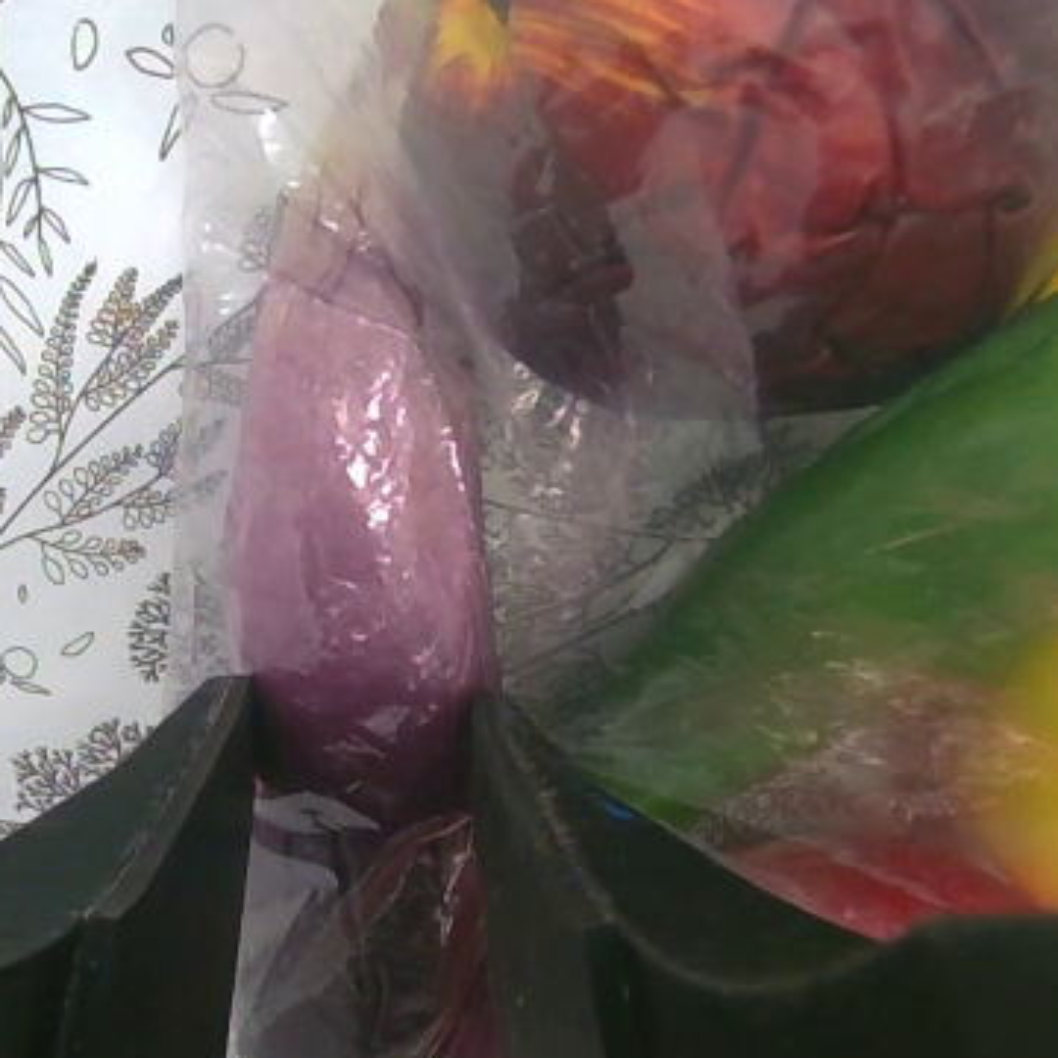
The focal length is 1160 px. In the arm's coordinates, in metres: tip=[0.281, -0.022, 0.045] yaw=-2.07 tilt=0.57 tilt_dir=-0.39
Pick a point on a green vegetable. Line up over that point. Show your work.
Green vegetable: pixel (924, 533)
Where the gripper would land: (360, 711)
Error right in the picture ≈ 0.063 m
Error up in the picture ≈ 0.029 m
Picture right, in the arm's axes = (cos(yaw), sin(yaw)) = (cos(-2.07), sin(-2.07)) = (-0.479, -0.878)
Picture up, in the arm's axes = (-sin(yaw), cos(yaw)) = (0.878, -0.479)
Move = error right × picture right + error up × picture up = 0.063 × (-0.479, -0.878) + 0.029 × (0.878, -0.479) = (-0.005, -0.069) m
Target = tip + move = (0.281, -0.022) + (-0.005, -0.069) = (0.276, -0.091) m
Length of the move = √((-0.005)² + (-0.069)²) = 0.069 m
Lined up already (within 0.02 m)? 0.069 ≥ 0.02, so no
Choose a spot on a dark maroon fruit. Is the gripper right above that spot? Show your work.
Dark maroon fruit: pixel (777, 121)
Where the gripper would land: (360, 711)
Error right in the picture ≈ 0.042 m
Error up in the picture ≈ 0.071 m
Picture right, in the arm's axes = (cos(yaw), sin(yaw)) = (cos(-2.07), sin(-2.07)) = (-0.479, -0.878)
Picture up, in the arm's axes = (-sin(yaw), cos(yaw)) = (0.878, -0.479)
Move = error right × picture right + error up × picture up = 0.042 × (-0.479, -0.878) + 0.071 × (0.878, -0.479) = (0.042, -0.071) m
Target = tip + move = (0.281, -0.022) + (0.042, -0.071) = (0.323, -0.093) m
Length of the move = √(0.042² + (-0.071)²) = 0.082 m
Lined up (within 0.02 m)? 0.082 ≥ 0.02, so no
